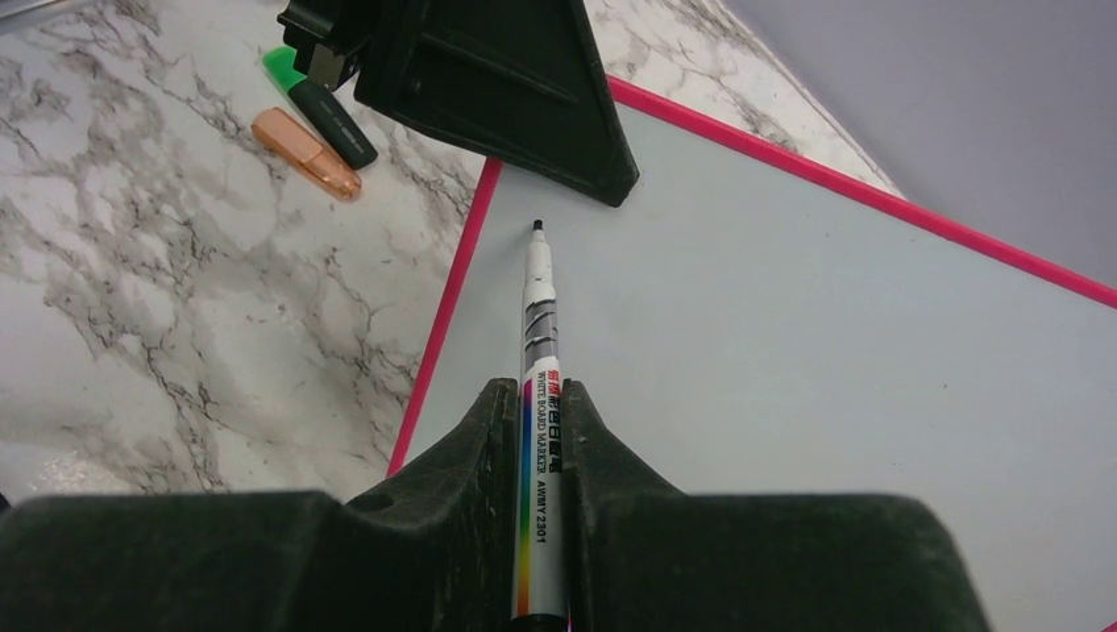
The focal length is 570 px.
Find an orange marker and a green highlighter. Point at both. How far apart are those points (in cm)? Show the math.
Orange marker: at (285, 137), depth ≈ 40.0 cm
Green highlighter: at (315, 102), depth ≈ 41.4 cm
Offset in the image plane ≈ 3.4 cm
Depth offset = 41.4 − 40.0 = 1.4 cm
Straight-line distance = √(offset in the image plane² + depth offset²) = √(3.4² + 1.4²) = 3.7 cm
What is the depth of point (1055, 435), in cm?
25.1
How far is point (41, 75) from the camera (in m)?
0.377
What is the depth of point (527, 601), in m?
0.099
